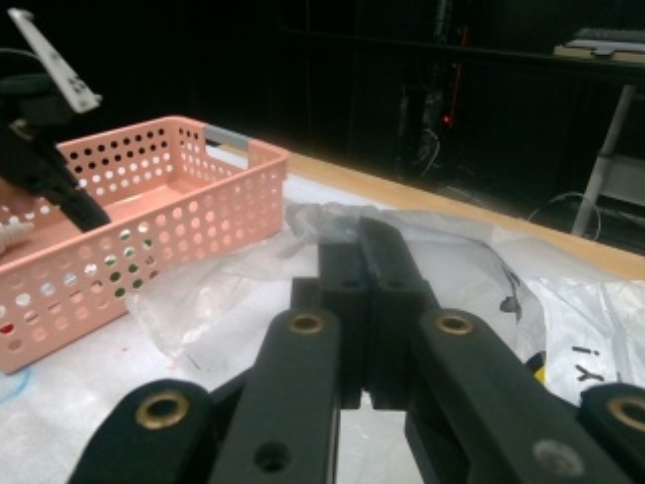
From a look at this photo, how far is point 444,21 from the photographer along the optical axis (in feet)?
6.247

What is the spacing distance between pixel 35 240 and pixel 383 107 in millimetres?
1518

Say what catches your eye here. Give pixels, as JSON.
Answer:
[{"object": "bag", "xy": [599, 333]}]

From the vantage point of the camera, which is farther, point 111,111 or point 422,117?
point 422,117

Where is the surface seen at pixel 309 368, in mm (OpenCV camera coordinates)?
(-2, 18, 62)

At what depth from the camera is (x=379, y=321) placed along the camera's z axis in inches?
3.16

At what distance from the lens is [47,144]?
1.173 ft

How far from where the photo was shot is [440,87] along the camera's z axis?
2.015 meters

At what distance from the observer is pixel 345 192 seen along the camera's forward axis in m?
0.559

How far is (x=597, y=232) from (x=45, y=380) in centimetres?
179.8

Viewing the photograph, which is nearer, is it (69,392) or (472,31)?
(69,392)

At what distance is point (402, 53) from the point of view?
1167 millimetres

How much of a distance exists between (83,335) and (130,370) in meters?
0.058

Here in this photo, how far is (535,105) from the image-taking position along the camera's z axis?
1.692 m

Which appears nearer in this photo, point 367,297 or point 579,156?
point 367,297

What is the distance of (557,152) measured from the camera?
165.5 cm

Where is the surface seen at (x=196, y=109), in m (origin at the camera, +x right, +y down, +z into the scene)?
(-0.386, -0.405, 1.338)

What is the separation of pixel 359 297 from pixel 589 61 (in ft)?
3.532
